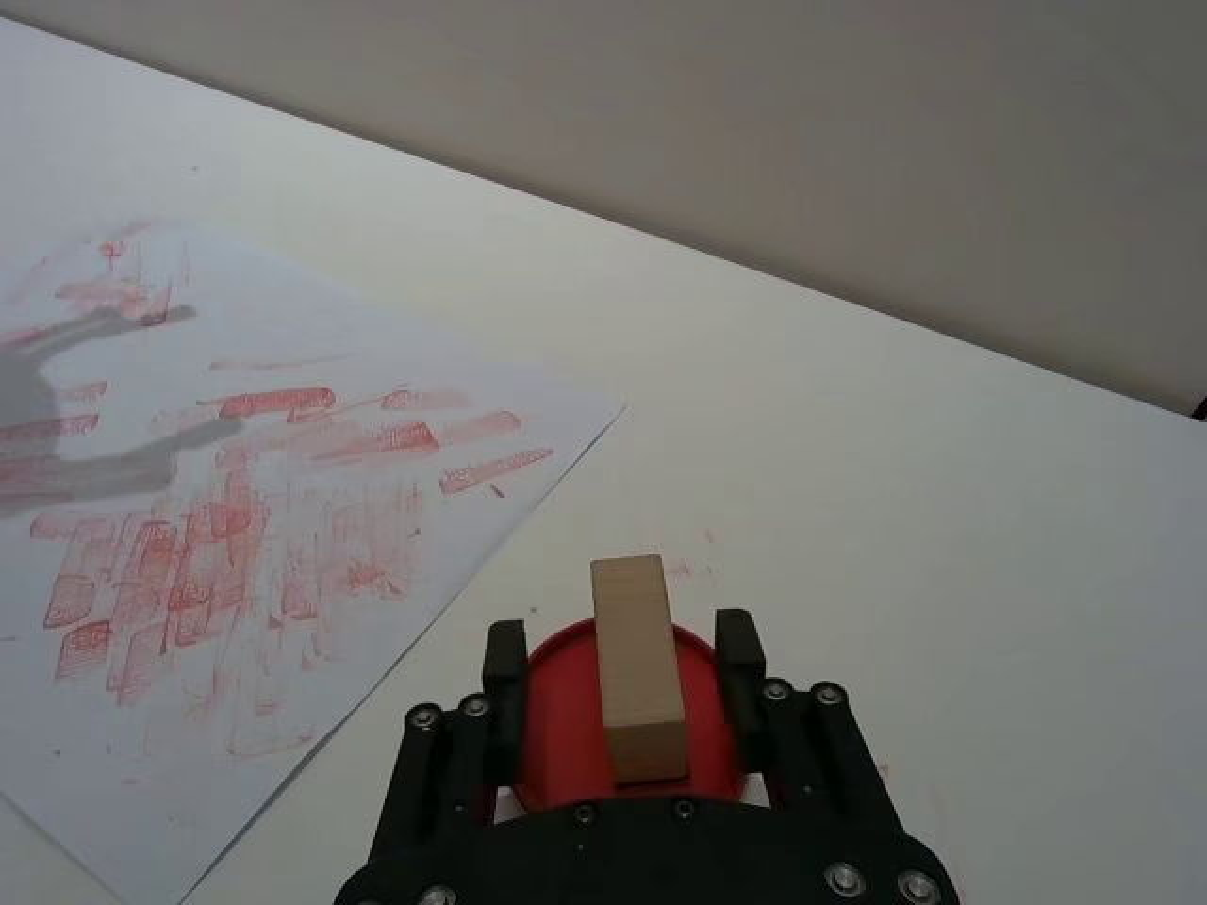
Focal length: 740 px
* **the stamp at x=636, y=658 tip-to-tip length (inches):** 2
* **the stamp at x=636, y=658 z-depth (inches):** 6
